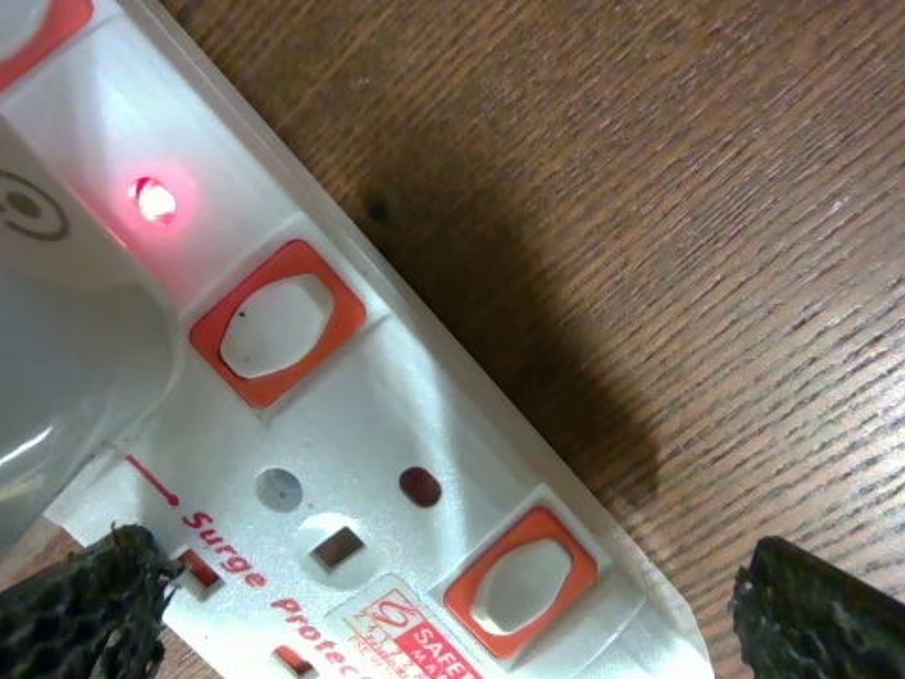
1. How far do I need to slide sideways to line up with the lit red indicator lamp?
Left by 1.6 inches.
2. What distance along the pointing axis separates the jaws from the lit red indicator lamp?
Approx. 0.5 inches.
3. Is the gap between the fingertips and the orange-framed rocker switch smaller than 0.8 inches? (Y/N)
N.
